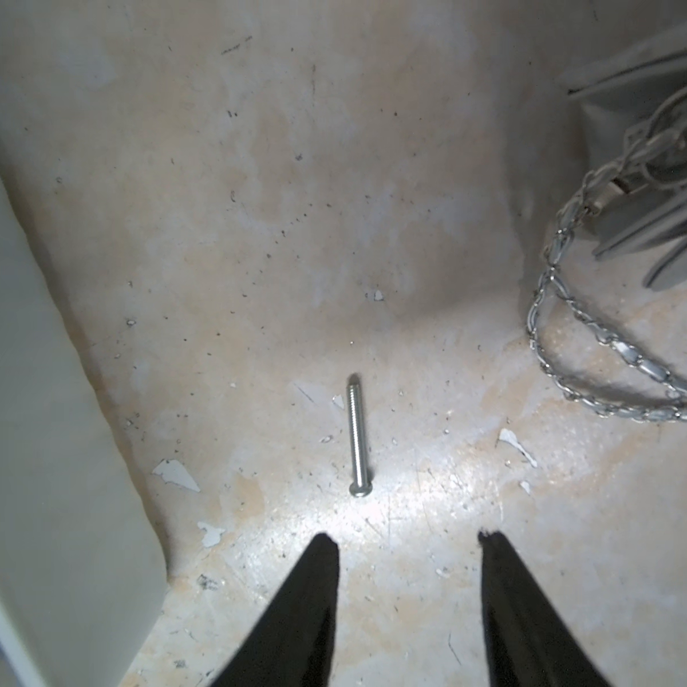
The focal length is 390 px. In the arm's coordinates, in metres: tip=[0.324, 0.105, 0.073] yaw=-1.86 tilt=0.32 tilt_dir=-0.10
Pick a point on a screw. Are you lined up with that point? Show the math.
Screw: pixel (363, 485)
Spot straight below the gripper: (399, 447)
Offset right in the image: about -0.014 m
Offset up in the image: about -0.015 m
Image right, in the arm's axes = (cos(yaw), sin(yaw)) = (cos(-1.86), sin(-1.86)) = (-0.285, -0.958)
Image up, in the arm's axes = (-sin(yaw), cos(yaw)) = (0.958, -0.285)
Move = offset right * image right + offset up * image up = -0.014 * (-0.285, -0.958) + (-0.015) * (0.958, -0.285) = (-0.010, 0.018) m
Target = tip + move = (0.324, 0.105) + (-0.010, 0.018) = (0.314, 0.123) m
Length of the move = sqrt((-0.010)^2 + 0.018^2) = 0.021 m
Lined up (within 0.02 m)? 0.021 >= 0.02, so no
